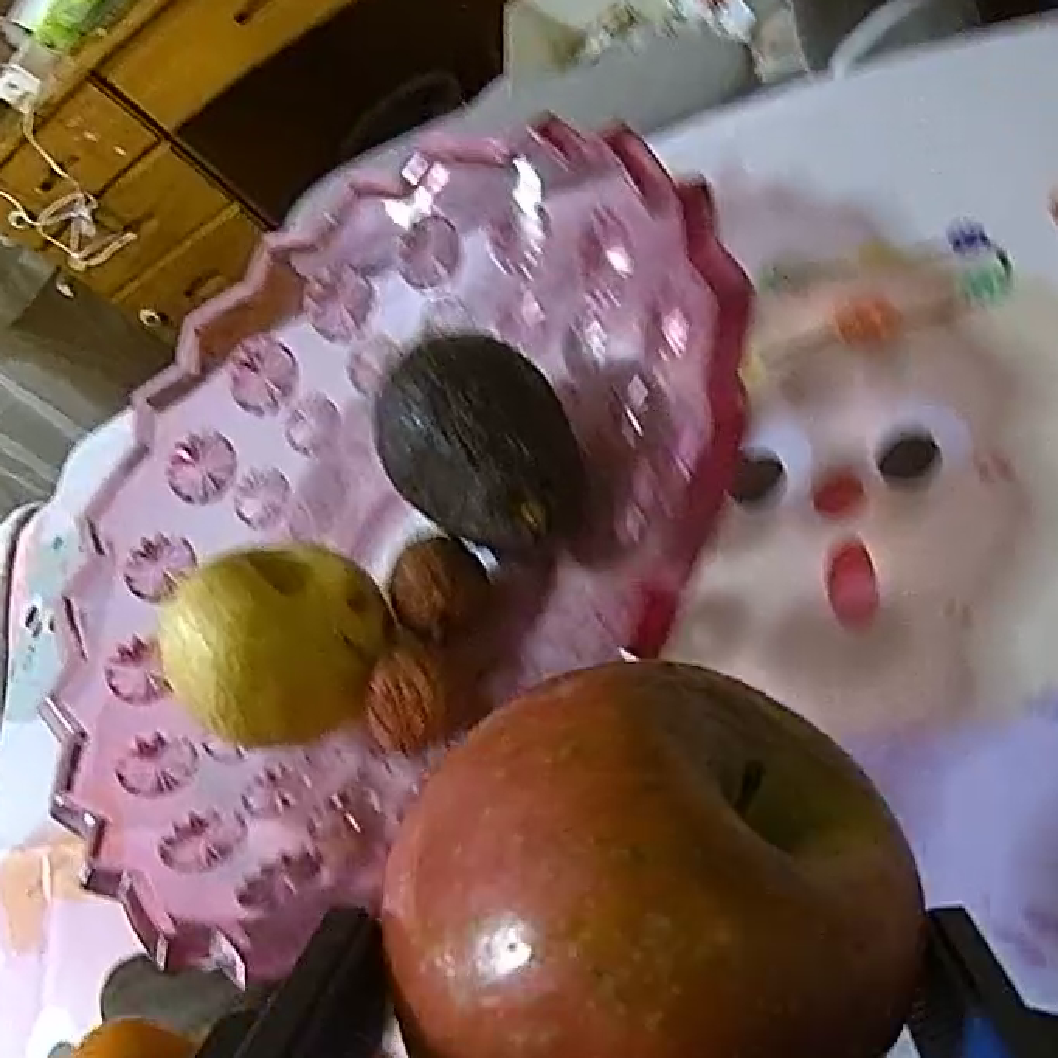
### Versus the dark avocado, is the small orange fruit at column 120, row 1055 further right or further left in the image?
Left

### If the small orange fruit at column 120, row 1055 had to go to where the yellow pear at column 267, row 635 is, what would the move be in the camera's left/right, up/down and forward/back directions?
Right by 0.016 m, up by 0.099 m and forward by 0.068 m

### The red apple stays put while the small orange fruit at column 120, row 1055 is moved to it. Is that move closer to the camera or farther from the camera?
Closer

